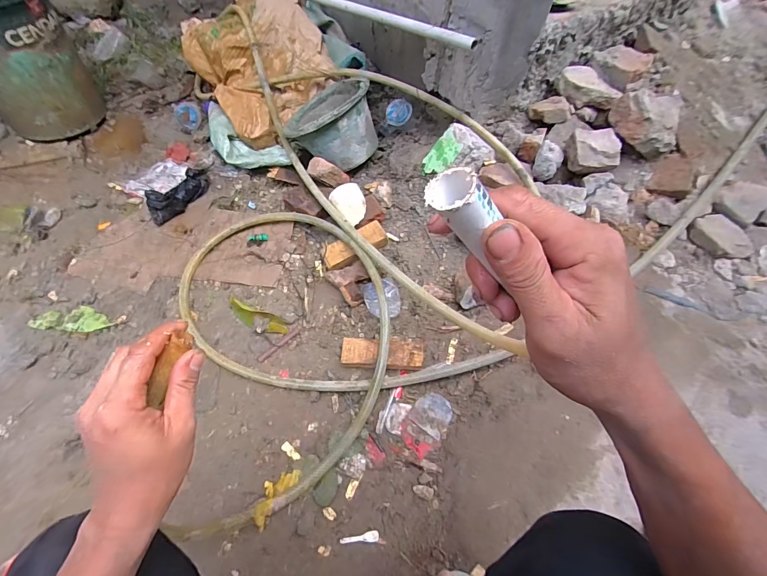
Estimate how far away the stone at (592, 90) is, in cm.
93.1
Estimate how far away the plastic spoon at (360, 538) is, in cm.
62.3
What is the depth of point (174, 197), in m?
0.951
